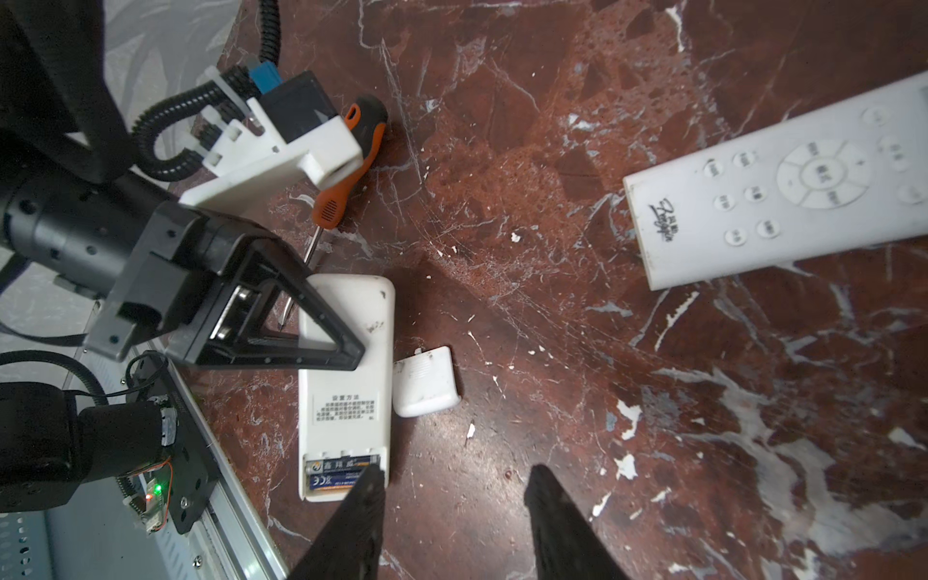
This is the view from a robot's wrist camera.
Does the white remote near 817,186 fall outside a 10 inches radius around the gripper's fingertips?
=> no
Is the white remote near 817,186 on the right-hand or left-hand side of the screwdriver near 365,119 in this picture?
=> right
Hey, can you tell me whether the white remote near 817,186 is closer to the camera or farther from it than the screwdriver near 365,119?
=> closer
